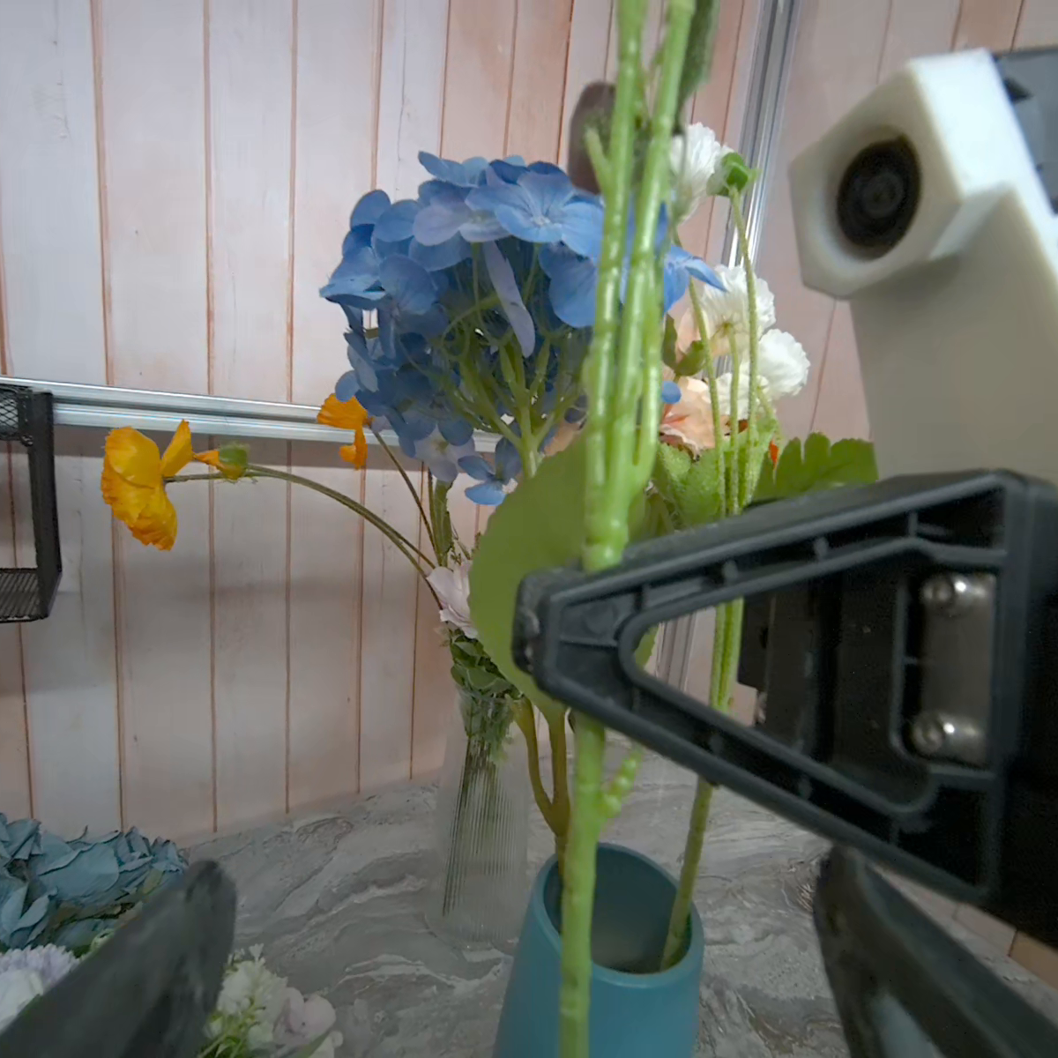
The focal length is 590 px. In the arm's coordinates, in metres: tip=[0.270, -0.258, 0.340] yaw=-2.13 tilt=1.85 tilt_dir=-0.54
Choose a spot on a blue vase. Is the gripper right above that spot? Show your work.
Blue vase: at (645, 1008)
Going straight down, the gripper lands at: (515, 889)
Gap right in the image ≈ 0.059 m
Gap up in the image ≈ 0.100 m (measured parallel to the ground, though from here the point appears below the landing spot)
Image right, in the arm's axes = (cos(yaw), sin(yaw)) = (cos(-2.13), sin(-2.13)) = (-0.531, -0.848)
Image up, in the arm's axes = (-sin(yaw), cos(yaw)) = (0.848, -0.531)
Move = gap right · image right + gap up · image up = 0.059 · (-0.531, -0.848) + 0.100 · (0.848, -0.531) = (0.053, -0.103) m
Goal = tip + move = (0.270, -0.258) + (0.053, -0.103) = (0.323, -0.361) m
Distance to move = √(0.053² + (-0.103)²) = 0.116 m
Lined up (within 0.02 m)? 0.116 ≥ 0.02, so no
